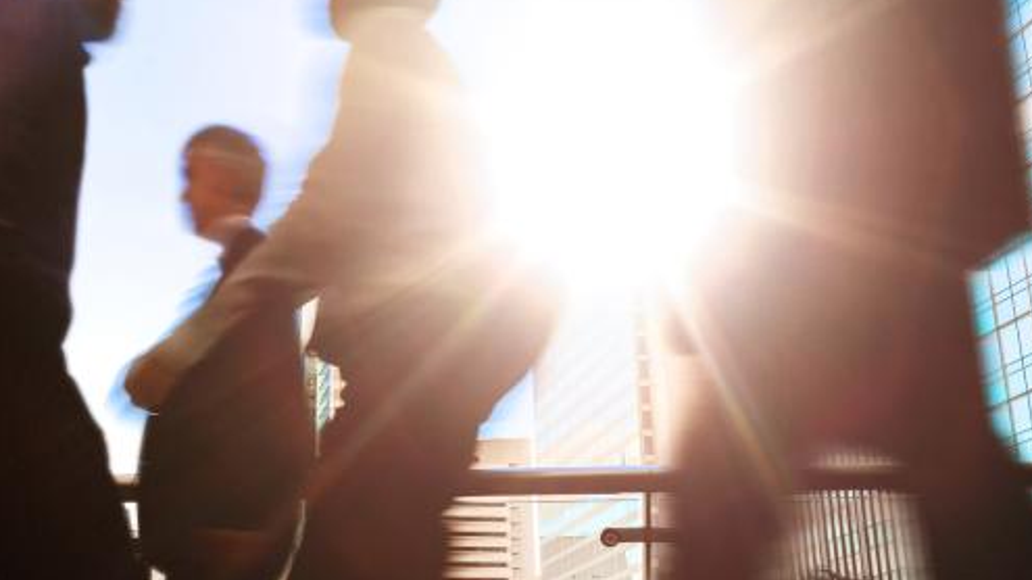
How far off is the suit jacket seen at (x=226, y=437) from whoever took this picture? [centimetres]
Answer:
Looks like 292.5 centimetres.
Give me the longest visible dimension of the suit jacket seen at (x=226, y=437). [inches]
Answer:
It comes to about 30.1 inches.
